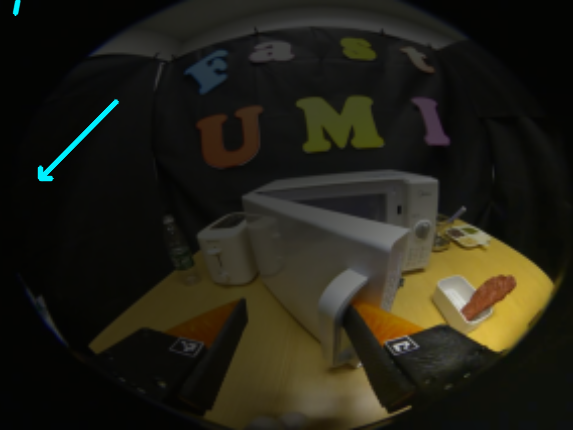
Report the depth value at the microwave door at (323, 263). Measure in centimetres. 17.1 centimetres
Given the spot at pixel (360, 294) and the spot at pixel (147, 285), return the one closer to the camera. the spot at pixel (360, 294)
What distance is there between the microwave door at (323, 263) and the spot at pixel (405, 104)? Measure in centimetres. 96.9 centimetres
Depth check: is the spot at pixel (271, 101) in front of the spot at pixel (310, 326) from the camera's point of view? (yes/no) no
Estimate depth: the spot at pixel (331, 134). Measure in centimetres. 72.9 centimetres
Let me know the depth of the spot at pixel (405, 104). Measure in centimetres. 63.7 centimetres
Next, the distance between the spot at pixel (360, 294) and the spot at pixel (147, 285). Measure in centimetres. 93.5 centimetres
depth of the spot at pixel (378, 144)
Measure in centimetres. 71.3 centimetres
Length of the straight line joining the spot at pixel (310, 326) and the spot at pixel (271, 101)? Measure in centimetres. 90.7 centimetres
